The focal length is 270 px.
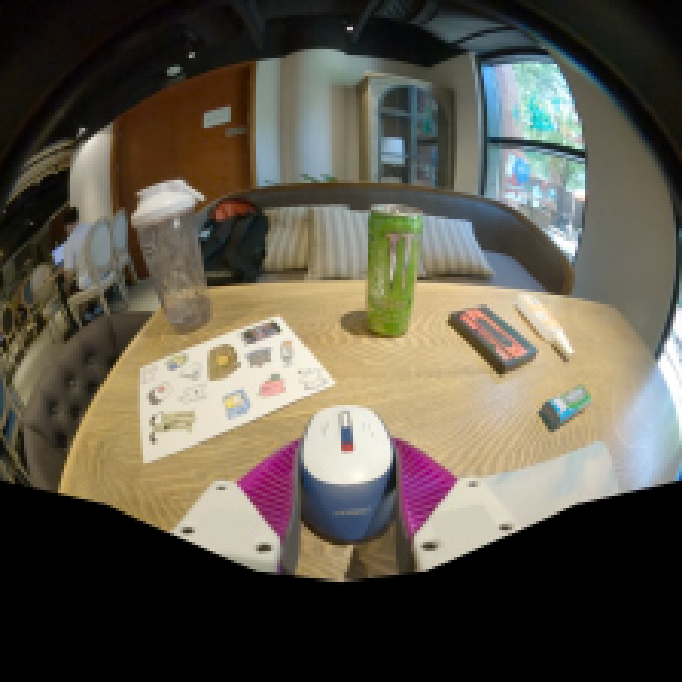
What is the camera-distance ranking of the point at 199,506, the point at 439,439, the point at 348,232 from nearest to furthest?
the point at 199,506
the point at 439,439
the point at 348,232

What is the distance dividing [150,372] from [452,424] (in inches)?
14.10

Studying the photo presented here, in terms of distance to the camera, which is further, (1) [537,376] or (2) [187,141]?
(2) [187,141]

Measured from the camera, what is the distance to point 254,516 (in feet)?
0.251

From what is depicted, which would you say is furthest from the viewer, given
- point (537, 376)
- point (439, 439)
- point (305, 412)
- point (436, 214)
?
point (436, 214)

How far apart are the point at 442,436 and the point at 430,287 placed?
297 mm

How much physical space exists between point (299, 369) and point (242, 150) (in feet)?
9.428

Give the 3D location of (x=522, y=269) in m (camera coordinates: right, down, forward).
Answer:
(0.881, -0.347, 1.045)

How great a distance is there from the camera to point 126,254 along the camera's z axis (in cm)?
207.6

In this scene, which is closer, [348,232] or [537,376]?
[537,376]

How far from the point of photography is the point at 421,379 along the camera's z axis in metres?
0.272

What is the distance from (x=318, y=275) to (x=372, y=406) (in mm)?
771

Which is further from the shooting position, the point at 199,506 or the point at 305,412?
the point at 305,412

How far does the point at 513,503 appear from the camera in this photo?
0.150 m

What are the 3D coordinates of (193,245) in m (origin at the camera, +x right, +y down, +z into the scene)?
(-0.196, -0.126, 0.297)

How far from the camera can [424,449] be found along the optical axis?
0.206 metres

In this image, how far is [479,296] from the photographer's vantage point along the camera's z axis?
420mm

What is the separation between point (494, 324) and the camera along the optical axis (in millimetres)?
327

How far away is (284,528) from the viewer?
0.237ft

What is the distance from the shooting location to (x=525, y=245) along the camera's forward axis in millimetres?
1062

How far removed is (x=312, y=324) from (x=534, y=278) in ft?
3.891

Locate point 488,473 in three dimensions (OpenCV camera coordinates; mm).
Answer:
(125, 113, 180)

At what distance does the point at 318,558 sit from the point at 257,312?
33.5 cm
